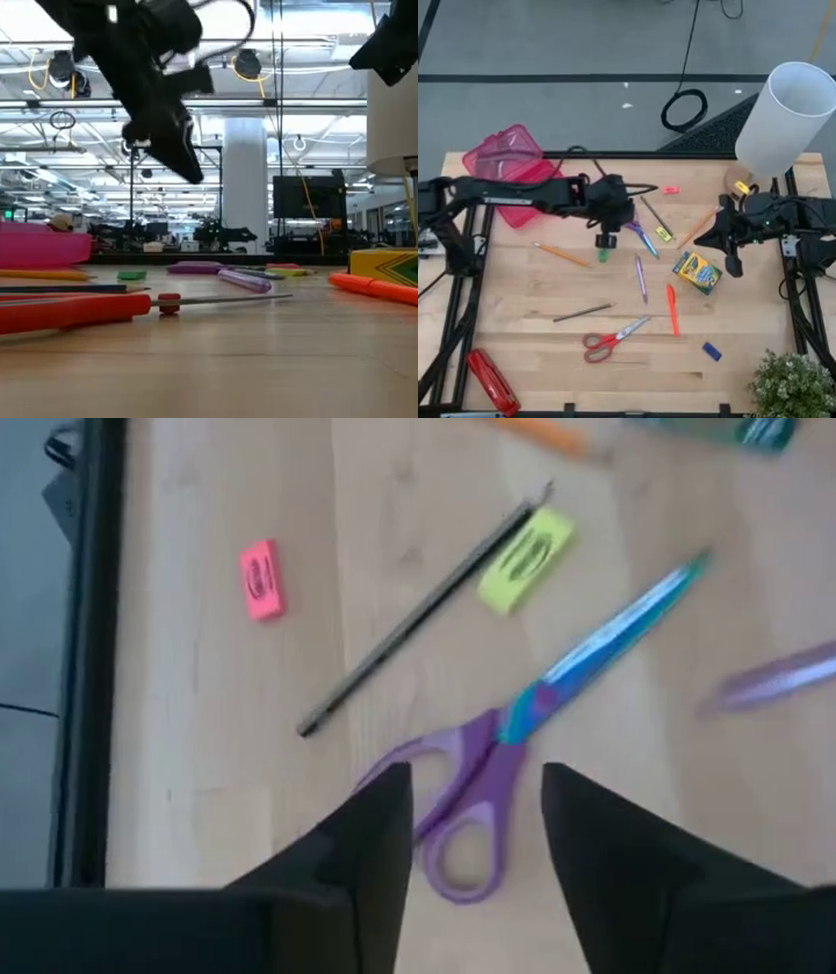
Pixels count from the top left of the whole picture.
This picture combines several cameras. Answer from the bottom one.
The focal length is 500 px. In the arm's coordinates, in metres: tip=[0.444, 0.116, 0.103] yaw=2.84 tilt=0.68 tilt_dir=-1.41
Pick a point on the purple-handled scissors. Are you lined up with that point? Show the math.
Purple-handled scissors: at (516, 752)
Going straight down, the gripper lands at: (548, 806)
Gap right in the image ≈ -0.011 m
Gap up in the image ≈ 0.023 m
Image right, in the arm's axes = (cos(yaw), sin(yaw)) = (cos(2.84), sin(2.84)) = (-0.955, 0.297)
Image up, in the arm's axes = (-sin(yaw), cos(yaw)) = (-0.297, -0.955)
Move = gap right · image right + gap up · image up = -0.011 · (-0.955, 0.297) + 0.023 · (-0.297, -0.955) = (0.004, -0.025) m
Goal = tip + move = (0.444, 0.116) + (0.004, -0.025) = (0.448, 0.091) m
Length of the move = √(0.004² + (-0.025)²) = 0.025 m
Lined up (within 0.02 m)? 0.025 ≥ 0.02, so no
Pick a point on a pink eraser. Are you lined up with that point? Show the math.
Pink eraser: at (259, 580)
Going straight down, the gripper lands at: (548, 806)
Gap right in the image ≈ -0.147 m
Gap up in the image ≈ 0.124 m
Image right, in the arm's axes = (cos(yaw), sin(yaw)) = (cos(2.84), sin(2.84)) = (-0.955, 0.297)
Image up, in the arm's axes = (-sin(yaw), cos(yaw)) = (-0.297, -0.955)
Move = gap right · image right + gap up · image up = -0.147 · (-0.955, 0.297) + 0.124 · (-0.297, -0.955) = (0.104, -0.162) m
Goal = tip + move = (0.444, 0.116) + (0.104, -0.162) = (0.548, -0.046) m
Length of the move = √(0.104² + (-0.162)²) = 0.193 m
Lined up (within 0.02 m)? 0.193 ≥ 0.02, so no
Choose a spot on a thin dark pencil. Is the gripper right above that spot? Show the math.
Thin dark pencil: at (417, 619)
Going straight down, the gripper lands at: (548, 806)
Gap right in the image ≈ -0.056 m
Gap up in the image ≈ 0.089 m
Image right, in the arm's axes = (cos(yaw), sin(yaw)) = (cos(2.84), sin(2.84)) = (-0.955, 0.297)
Image up, in the arm's axes = (-sin(yaw), cos(yaw)) = (-0.297, -0.955)
Move = gap right · image right + gap up · image up = -0.056 · (-0.955, 0.297) + 0.089 · (-0.297, -0.955) = (0.027, -0.102) m
Goal = tip + move = (0.444, 0.116) + (0.027, -0.102) = (0.471, 0.014) m
Length of the move = √(0.027² + (-0.102)²) = 0.106 m
Lined up (within 0.02 m)? 0.106 ≥ 0.02, so no
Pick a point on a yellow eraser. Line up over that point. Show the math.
Yellow eraser: at (525, 561)
Going straight down, the gripper lands at: (548, 806)
Gap right in the image ≈ -0.003 m
Gap up in the image ≈ 0.109 m
Image right, in the arm's axes = (cos(yaw), sin(yaw)) = (cos(2.84), sin(2.84)) = (-0.955, 0.297)
Image up, in the arm's axes = (-sin(yaw), cos(yaw)) = (-0.297, -0.955)
Move = gap right · image right + gap up · image up = -0.003 · (-0.955, 0.297) + 0.109 · (-0.297, -0.955) = (-0.030, -0.105) m
Goal = tip + move = (0.444, 0.116) + (-0.030, -0.105) = (0.414, 0.011) m
Length of the move = √((-0.030)² + (-0.105)²) = 0.109 m
Lined up to begin with (within 0.02 m)? 0.109 ≥ 0.02, so no
